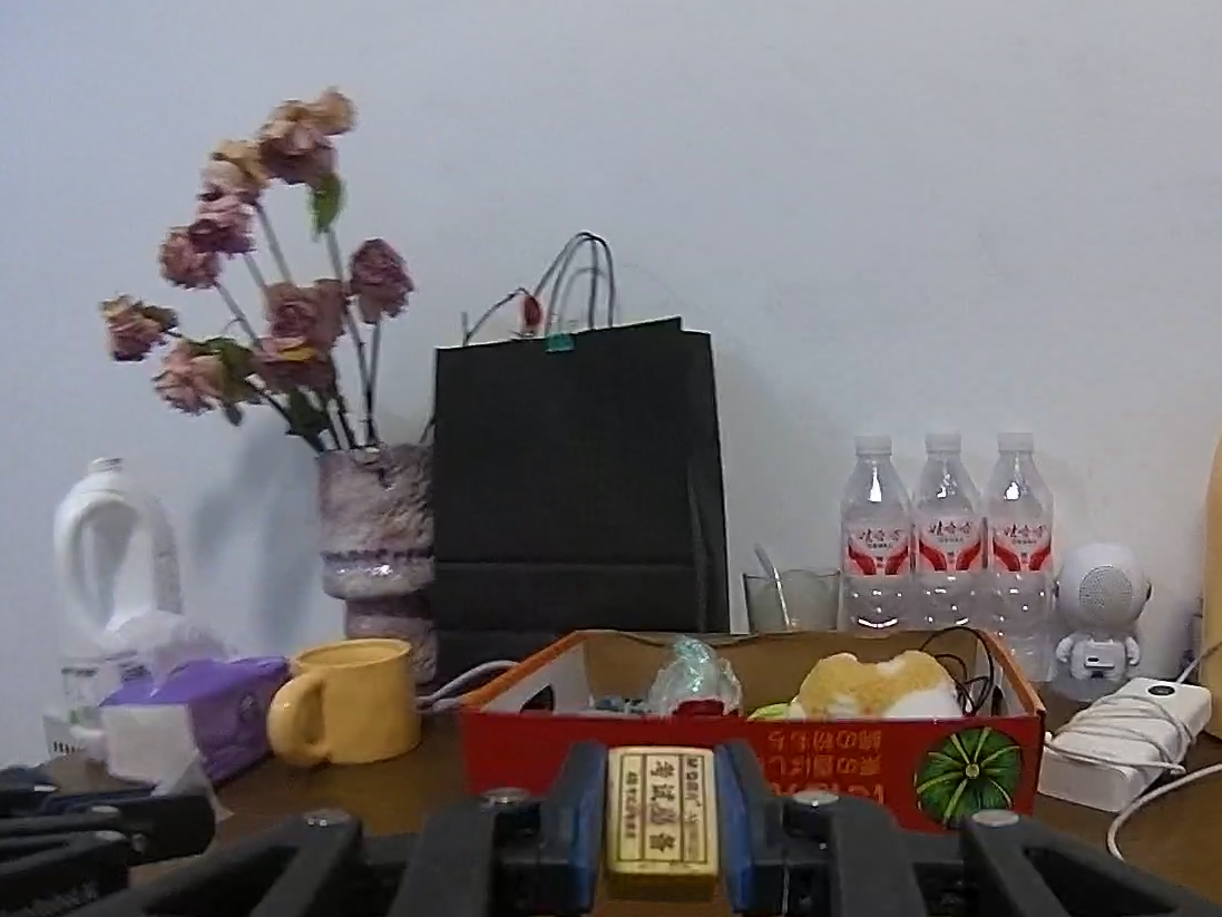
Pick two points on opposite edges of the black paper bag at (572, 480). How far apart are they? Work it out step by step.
Actual span ~ 25.4 cm
Edge pixels: (553, 337), (592, 626)
Span in the image = sqrt((592 - 553)**2 + (626 - 337)**2) = 292 px
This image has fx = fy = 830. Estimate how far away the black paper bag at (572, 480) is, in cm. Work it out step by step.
Depth = focal length * actual span / span in the image = 830 * 25.4 / 292 = 72.2 cm
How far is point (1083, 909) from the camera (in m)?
0.076
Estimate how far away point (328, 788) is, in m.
0.525
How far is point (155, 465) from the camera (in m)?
1.013
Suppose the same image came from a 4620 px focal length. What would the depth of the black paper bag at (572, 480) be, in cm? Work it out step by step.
Depth = focal length * actual span / span in the image = 4620 * 25.4 / 292 = 401.9 cm
